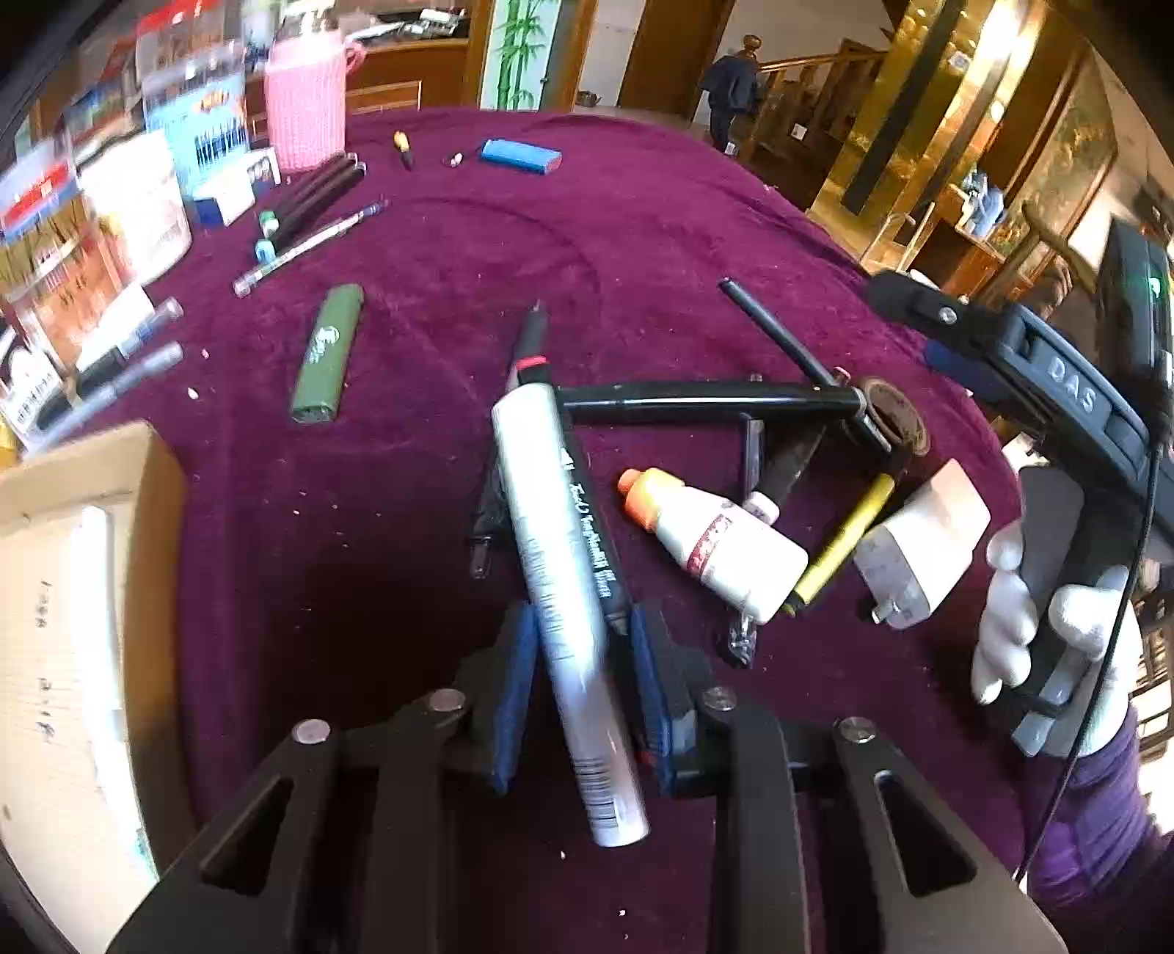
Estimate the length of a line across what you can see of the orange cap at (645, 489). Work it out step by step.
Actual size ≈ 1.9 cm
Opposite edges: (629, 515), (659, 468)
Size in the image = √((659 − 629)² + (515 − 468)²) = 56 px
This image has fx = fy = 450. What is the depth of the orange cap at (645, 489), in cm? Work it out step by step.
Depth = focal length × actual size ÷ size in the image = 450 × 1.9 ÷ 56 = 15.3 cm
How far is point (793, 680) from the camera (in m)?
0.142
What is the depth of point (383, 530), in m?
0.142
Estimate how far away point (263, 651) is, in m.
0.111
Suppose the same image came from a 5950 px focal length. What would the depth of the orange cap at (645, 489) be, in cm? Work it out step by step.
Depth = focal length × actual size ÷ size in the image = 5950 × 1.9 ÷ 56 = 201.9 cm
